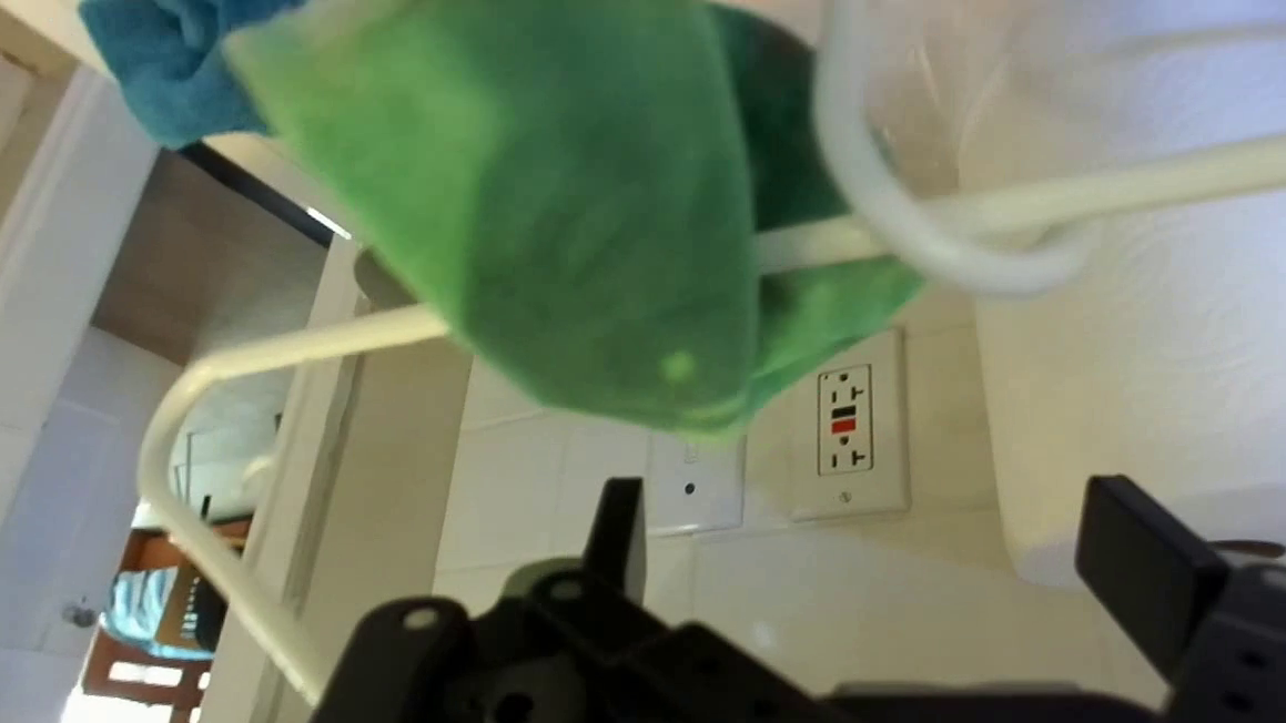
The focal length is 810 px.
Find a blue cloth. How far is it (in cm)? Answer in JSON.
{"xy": [130, 619], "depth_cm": 407.1}
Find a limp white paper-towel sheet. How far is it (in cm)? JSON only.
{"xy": [1211, 373], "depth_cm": 26.1}
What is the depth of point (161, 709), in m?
4.54
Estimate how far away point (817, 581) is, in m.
0.48
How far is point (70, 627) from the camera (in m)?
2.63
